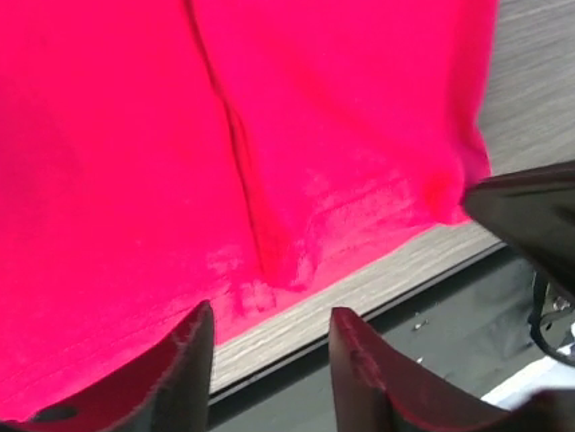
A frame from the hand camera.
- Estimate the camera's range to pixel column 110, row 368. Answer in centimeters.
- 17.9 centimeters.
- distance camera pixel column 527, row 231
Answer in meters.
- 0.188 meters.
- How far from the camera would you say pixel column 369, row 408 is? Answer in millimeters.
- 82 millimeters.
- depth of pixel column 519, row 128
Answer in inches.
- 9.8 inches.
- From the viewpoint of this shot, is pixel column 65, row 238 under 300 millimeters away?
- Yes.
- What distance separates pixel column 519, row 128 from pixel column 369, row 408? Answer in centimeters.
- 20.4 centimeters.
